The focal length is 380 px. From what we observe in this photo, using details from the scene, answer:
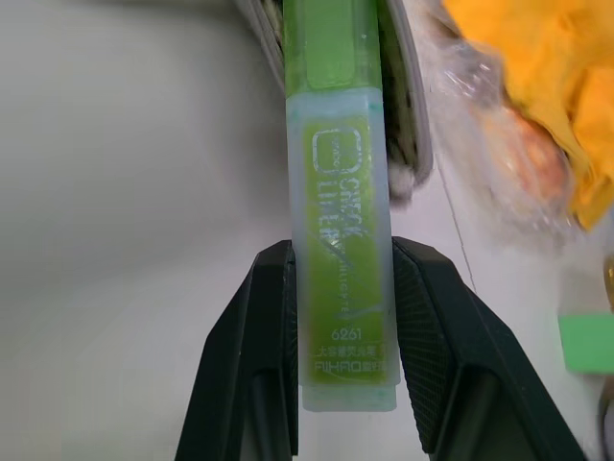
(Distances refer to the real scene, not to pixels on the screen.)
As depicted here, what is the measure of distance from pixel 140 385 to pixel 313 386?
0.062 metres

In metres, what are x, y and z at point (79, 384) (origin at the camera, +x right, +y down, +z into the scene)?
(-0.064, 0.044, 0.108)

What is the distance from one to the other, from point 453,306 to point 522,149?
275 millimetres

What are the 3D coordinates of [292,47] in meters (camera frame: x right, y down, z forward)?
(-0.003, -0.044, 0.091)

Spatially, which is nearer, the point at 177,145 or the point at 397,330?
the point at 397,330

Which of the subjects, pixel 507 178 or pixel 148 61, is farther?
pixel 507 178

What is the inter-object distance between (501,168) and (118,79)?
26.8 centimetres

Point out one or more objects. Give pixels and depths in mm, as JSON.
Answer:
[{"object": "lime-green highlighter", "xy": [338, 241], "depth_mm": 87}]

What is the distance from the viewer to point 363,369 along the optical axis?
0.282 ft

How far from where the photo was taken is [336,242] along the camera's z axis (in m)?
0.087

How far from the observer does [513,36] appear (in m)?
0.300

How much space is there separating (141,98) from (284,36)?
0.069 metres

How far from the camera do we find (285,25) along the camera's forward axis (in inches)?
3.70

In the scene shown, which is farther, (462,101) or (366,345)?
(462,101)

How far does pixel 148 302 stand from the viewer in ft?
0.408

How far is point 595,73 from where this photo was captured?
324mm

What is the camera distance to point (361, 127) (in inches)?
3.39

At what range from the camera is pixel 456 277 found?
0.240ft
